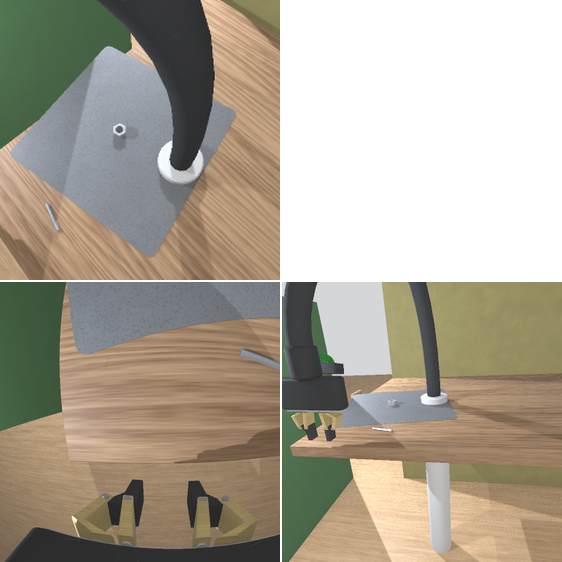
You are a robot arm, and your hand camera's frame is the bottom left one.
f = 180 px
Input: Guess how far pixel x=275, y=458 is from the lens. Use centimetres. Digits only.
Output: 76.5
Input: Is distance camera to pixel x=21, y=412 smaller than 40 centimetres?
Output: No
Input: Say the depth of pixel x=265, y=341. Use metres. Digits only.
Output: 0.117
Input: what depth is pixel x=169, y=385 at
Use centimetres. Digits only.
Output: 14.0
